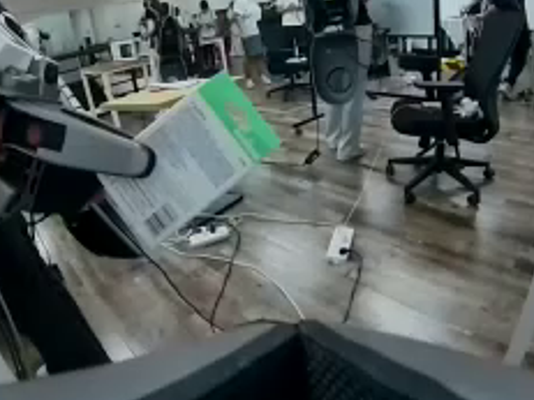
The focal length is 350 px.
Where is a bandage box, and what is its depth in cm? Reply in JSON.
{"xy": [213, 135], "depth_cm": 24.2}
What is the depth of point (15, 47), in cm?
19.9
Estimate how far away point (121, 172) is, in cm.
23.1
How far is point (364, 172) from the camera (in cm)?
227.0
